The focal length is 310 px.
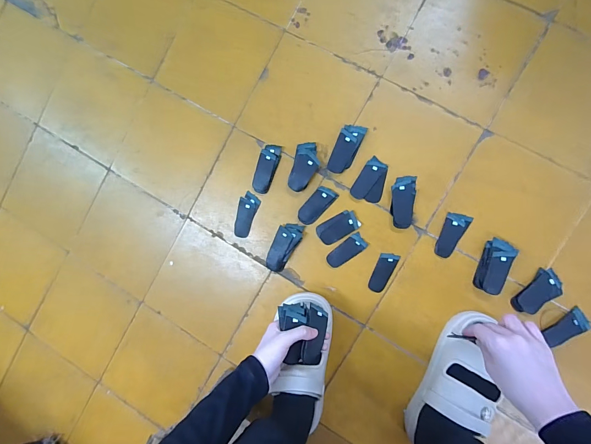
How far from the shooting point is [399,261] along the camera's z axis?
0.554 meters

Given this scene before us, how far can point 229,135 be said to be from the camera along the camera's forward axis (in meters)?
0.596

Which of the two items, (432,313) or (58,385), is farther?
(58,385)

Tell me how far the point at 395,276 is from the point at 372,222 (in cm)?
10.3

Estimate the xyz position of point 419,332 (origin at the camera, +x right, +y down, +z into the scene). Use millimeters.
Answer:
(219, 196, 556)

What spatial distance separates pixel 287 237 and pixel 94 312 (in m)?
0.442

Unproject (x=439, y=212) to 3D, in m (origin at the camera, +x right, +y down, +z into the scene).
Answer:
(0.250, -0.016, 0.543)

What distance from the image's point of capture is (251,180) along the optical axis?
1.945 feet

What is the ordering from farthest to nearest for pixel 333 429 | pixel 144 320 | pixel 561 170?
1. pixel 144 320
2. pixel 333 429
3. pixel 561 170

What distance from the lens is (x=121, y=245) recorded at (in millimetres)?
638

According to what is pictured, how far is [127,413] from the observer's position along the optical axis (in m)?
0.667

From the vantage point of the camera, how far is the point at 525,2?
1.689ft

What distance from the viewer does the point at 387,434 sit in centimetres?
56.0

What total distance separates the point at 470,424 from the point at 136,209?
677mm

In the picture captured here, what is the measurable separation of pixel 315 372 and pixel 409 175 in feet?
1.210

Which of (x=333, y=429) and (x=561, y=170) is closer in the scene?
(x=561, y=170)

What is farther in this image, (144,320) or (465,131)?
(144,320)

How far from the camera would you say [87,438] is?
2.201ft

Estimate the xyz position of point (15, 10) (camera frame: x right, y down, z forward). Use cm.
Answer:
(-58.0, -43.7, 64.9)

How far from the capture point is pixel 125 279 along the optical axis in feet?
2.099

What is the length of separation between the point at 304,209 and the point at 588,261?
1.553ft

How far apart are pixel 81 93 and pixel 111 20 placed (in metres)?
0.158

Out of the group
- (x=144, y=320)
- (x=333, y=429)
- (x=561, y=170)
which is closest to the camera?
(x=561, y=170)
